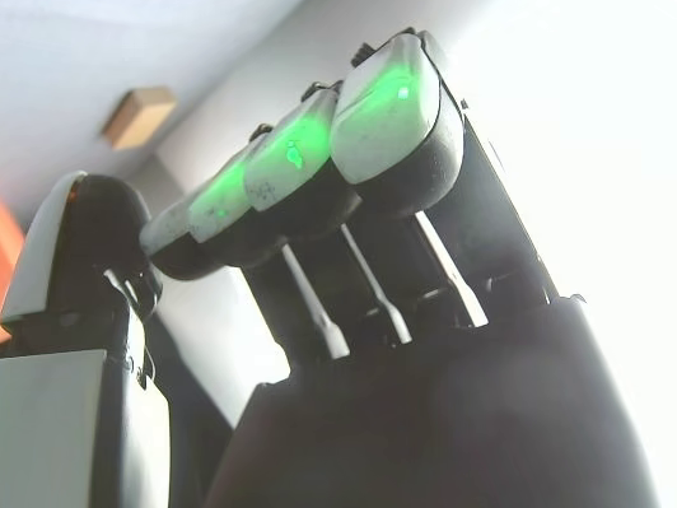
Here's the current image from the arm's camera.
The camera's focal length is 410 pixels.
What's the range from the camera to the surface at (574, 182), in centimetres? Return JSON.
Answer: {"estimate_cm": 31.8}
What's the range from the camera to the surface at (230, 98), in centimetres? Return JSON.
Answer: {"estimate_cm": 33.6}
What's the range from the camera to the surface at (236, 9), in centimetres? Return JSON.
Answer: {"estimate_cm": 25.3}
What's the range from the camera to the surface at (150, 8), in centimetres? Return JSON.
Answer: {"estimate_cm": 21.2}
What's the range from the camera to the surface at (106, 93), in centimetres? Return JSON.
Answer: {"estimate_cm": 26.0}
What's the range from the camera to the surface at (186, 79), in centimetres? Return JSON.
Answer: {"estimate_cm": 29.9}
